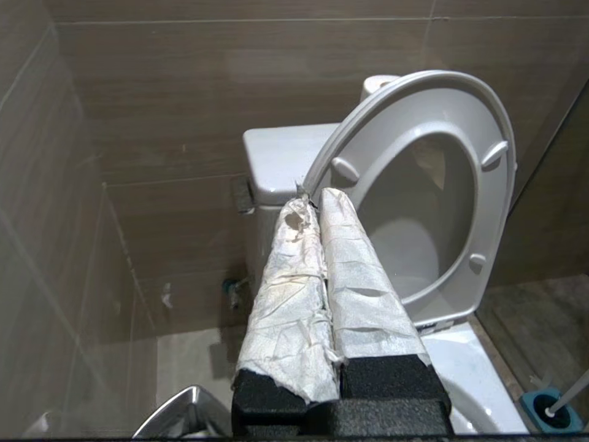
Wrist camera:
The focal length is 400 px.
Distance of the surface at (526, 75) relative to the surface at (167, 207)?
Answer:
roughly 794 millimeters
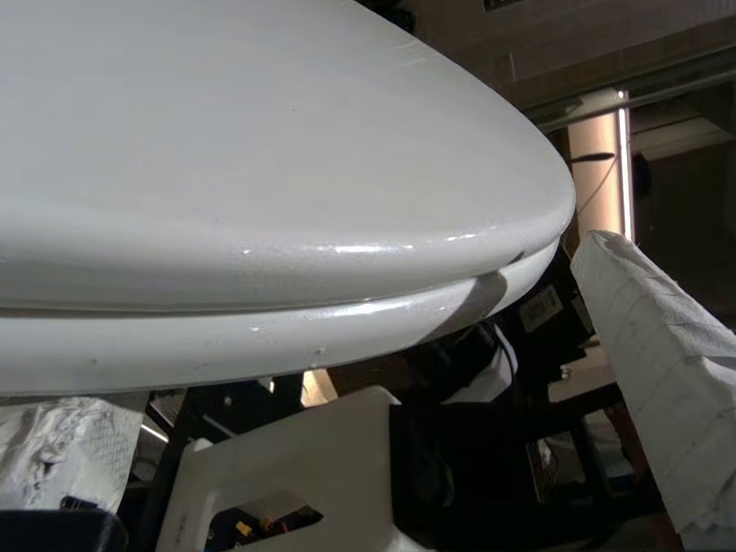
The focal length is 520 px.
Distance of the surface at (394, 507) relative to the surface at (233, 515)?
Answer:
roughly 201 millimeters
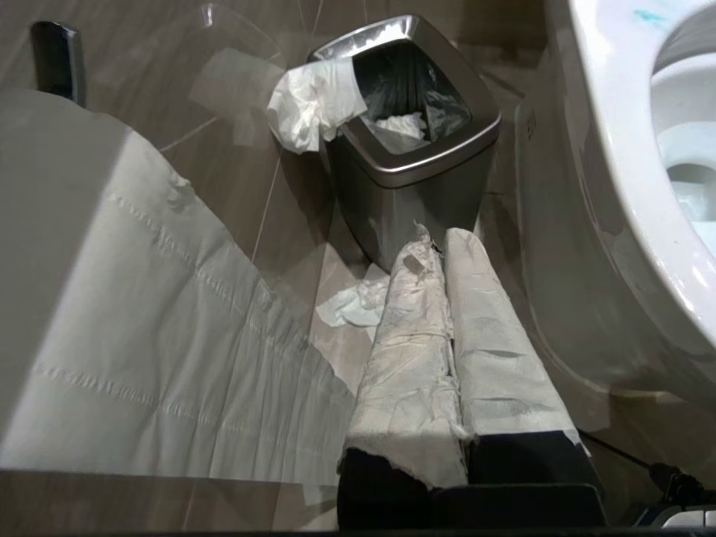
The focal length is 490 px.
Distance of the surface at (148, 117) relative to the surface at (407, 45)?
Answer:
roughly 422 millimeters
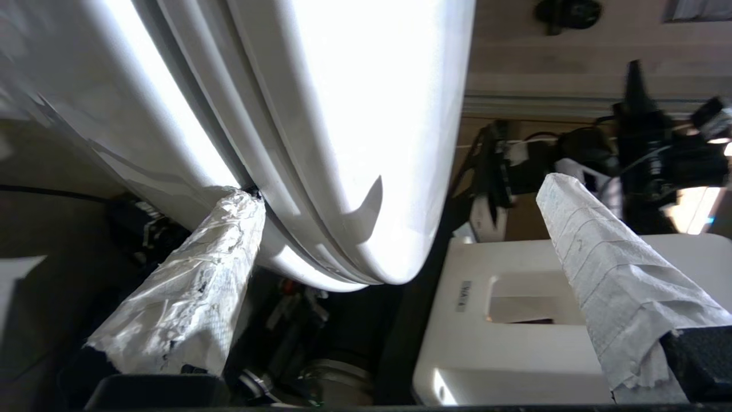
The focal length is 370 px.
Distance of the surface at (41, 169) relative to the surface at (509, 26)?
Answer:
roughly 1712 millimeters
